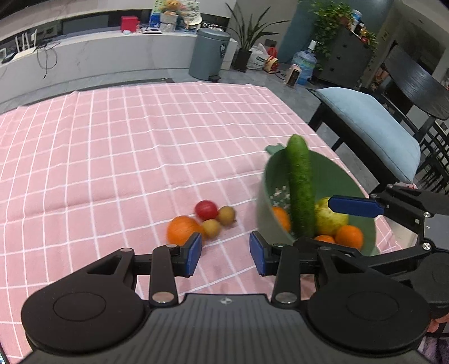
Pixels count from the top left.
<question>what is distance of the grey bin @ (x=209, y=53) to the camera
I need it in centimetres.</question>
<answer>roughly 131.0 cm</answer>
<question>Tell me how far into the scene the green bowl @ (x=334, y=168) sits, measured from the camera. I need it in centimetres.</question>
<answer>roughly 31.8 cm</answer>
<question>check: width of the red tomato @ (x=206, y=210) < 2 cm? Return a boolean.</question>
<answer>false</answer>
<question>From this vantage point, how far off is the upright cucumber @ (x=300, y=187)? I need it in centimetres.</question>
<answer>roughly 27.5 cm</answer>
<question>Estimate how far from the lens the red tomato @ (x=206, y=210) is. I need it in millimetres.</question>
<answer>roughly 268 mm</answer>
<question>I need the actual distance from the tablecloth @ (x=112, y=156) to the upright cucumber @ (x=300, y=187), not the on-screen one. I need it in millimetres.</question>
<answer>roughly 291 mm</answer>
